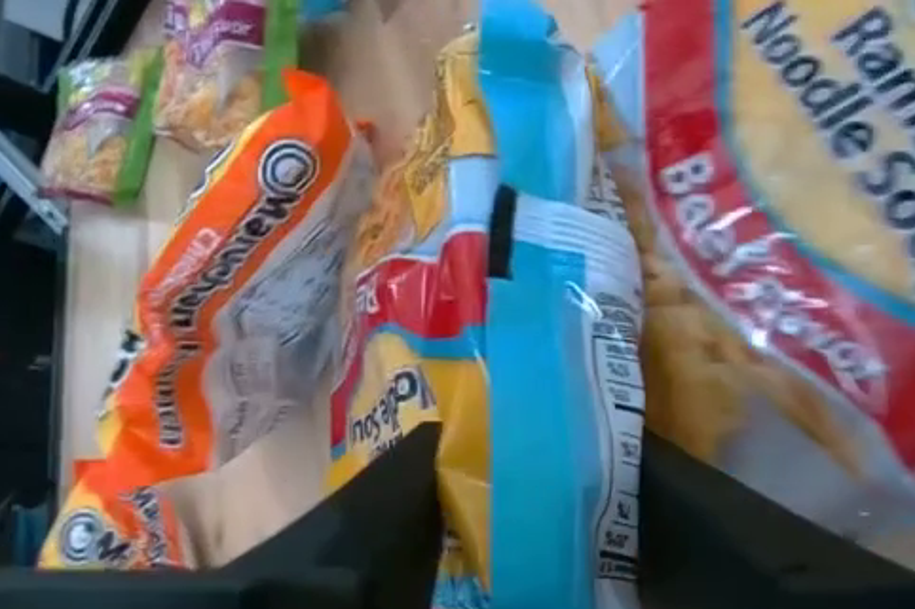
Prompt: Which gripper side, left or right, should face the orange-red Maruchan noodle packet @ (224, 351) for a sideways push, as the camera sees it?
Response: left

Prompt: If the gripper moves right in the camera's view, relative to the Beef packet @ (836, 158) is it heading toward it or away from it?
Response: toward it

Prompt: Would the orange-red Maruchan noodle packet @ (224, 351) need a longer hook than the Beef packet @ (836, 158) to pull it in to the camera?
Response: yes

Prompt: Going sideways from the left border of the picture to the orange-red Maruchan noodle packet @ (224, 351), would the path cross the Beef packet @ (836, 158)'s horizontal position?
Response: no

